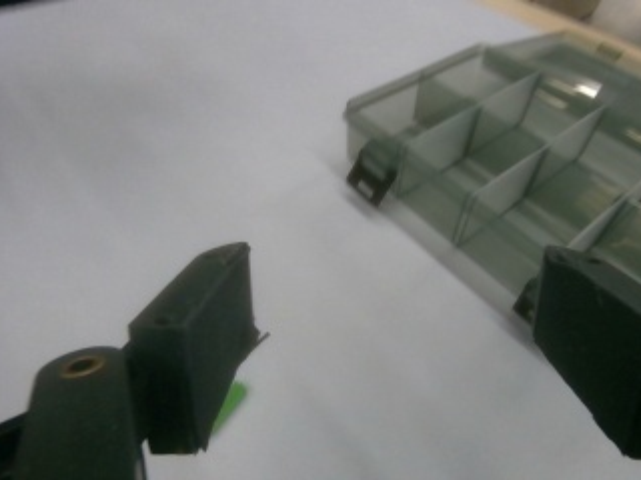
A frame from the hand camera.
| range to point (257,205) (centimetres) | 26.2 |
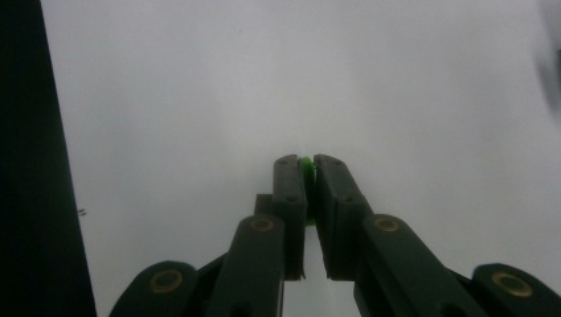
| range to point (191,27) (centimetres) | 12.6 |
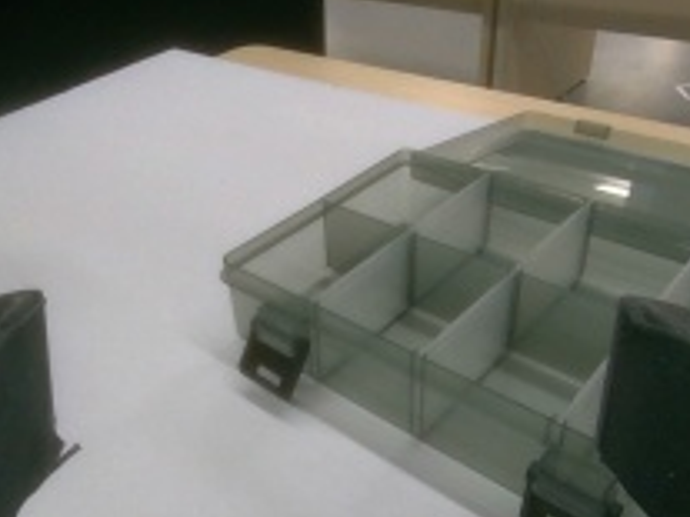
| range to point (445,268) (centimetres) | 30.3 |
